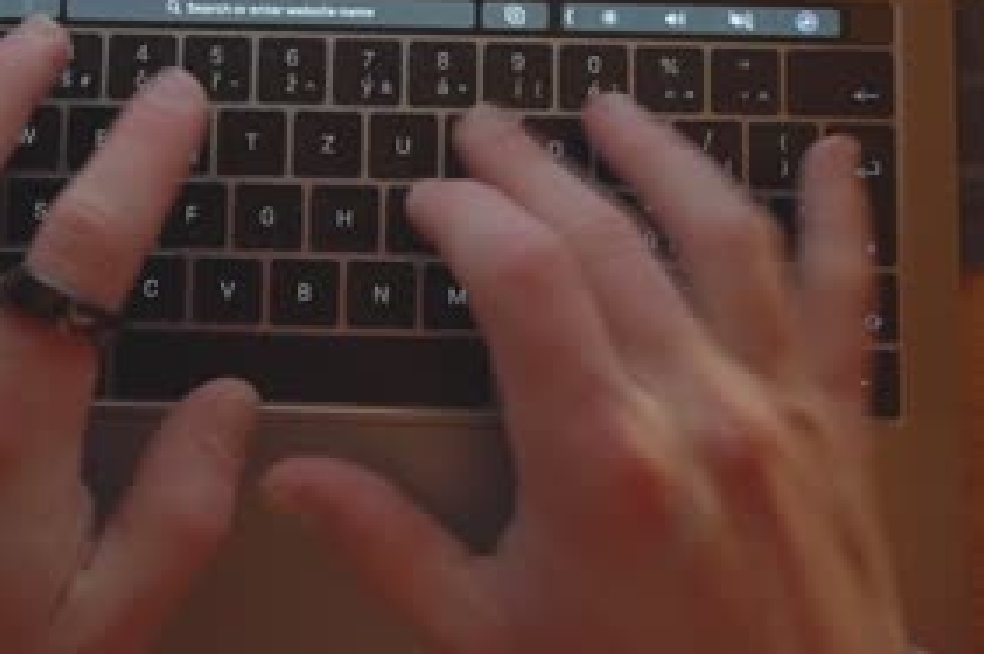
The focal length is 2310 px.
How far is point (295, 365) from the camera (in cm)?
57.1
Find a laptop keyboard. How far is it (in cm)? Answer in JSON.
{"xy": [351, 148], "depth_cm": 58.1}
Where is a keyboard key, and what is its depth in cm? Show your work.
Pixel: (306, 368)
Endpoints: (117, 361), (488, 372)
Apparent span = √((488 − 117)² + (372 − 361)²) = 371 px
Physical span ≈ 9.2 cm
Depth = focal length × physical span ÷ apparent span = 2310 × 9.2 ÷ 371 = 57.3 cm
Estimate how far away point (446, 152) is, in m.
0.581
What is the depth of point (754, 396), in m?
0.530
